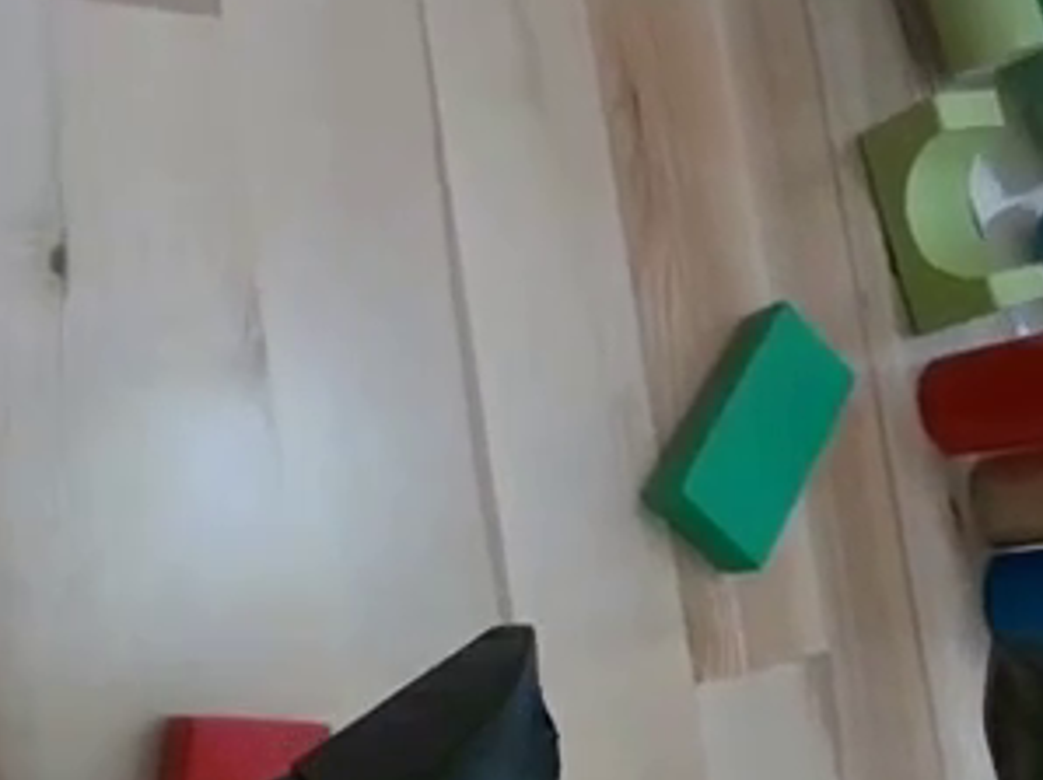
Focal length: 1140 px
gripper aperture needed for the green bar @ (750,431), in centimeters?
3.4 cm
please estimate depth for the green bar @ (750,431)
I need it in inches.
10.4 in
